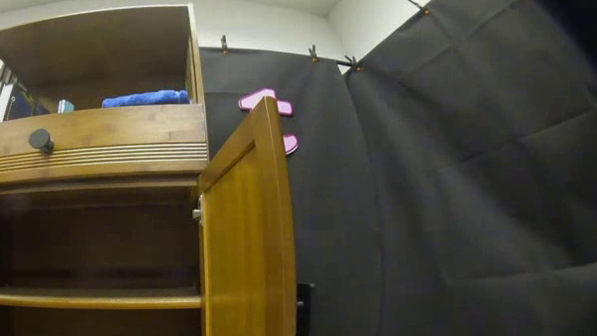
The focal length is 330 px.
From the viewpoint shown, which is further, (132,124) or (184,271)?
(184,271)

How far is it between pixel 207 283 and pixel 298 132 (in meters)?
0.835

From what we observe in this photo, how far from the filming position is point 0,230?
537mm

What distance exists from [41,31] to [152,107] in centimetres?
53.1

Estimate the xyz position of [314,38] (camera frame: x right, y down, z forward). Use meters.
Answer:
(0.155, -0.783, 1.592)

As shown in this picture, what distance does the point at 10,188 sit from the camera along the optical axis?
37.7cm

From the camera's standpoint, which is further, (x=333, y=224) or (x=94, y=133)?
(x=333, y=224)

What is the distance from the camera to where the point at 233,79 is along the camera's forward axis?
3.953 ft

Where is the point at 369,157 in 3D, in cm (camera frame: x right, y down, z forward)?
(28.5, -6.0, 125.7)

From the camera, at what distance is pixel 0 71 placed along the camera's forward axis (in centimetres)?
61.5

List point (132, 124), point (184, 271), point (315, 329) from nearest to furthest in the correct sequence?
point (132, 124)
point (184, 271)
point (315, 329)

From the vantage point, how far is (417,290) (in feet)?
3.011

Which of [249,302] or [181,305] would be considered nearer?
[249,302]

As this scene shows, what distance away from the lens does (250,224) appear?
0.305m

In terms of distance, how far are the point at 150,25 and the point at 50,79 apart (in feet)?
1.381

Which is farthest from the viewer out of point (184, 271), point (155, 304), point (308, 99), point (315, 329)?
point (308, 99)

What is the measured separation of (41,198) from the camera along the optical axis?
450 millimetres

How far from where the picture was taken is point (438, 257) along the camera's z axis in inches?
35.41

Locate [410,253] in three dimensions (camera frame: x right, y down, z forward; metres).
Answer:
(0.390, 0.282, 0.993)

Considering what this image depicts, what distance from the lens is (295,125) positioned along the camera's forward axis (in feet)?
3.932

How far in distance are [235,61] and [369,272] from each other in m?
1.037

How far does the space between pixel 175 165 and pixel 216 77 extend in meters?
0.801

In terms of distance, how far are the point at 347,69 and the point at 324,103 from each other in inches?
14.36
